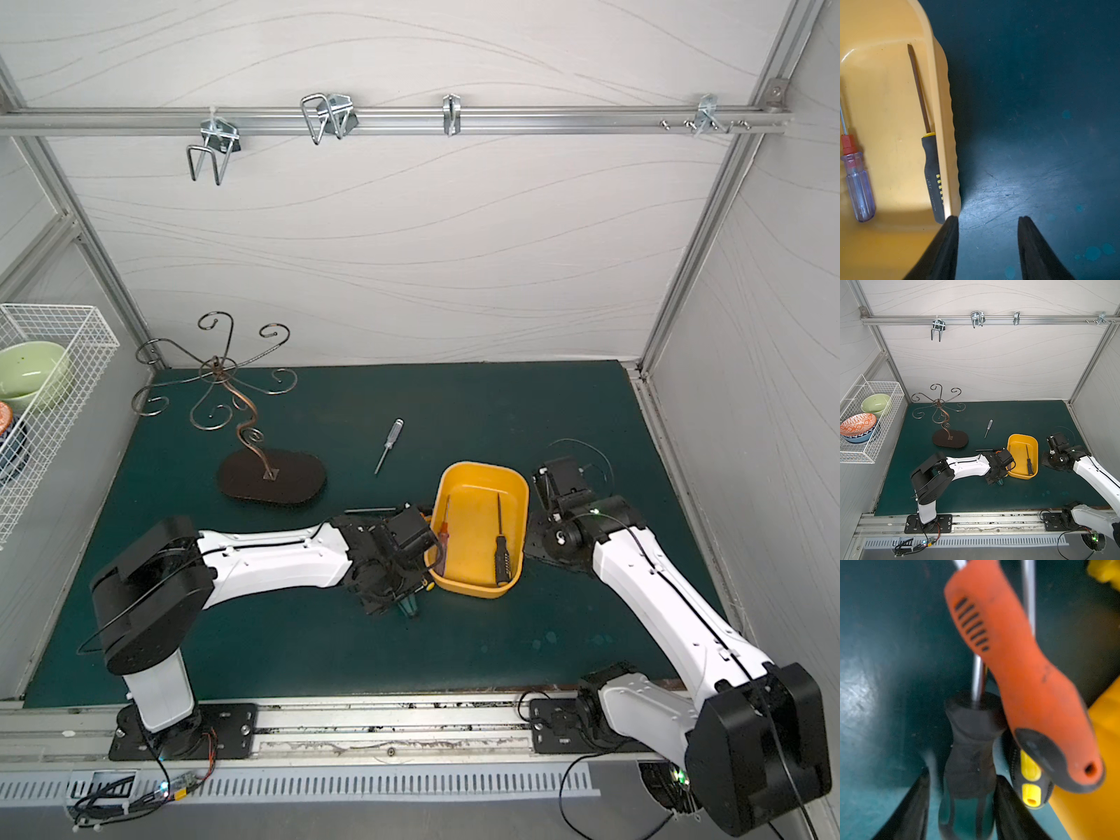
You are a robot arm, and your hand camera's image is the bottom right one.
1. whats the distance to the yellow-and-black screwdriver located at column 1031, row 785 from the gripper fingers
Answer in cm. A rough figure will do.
4 centimeters.
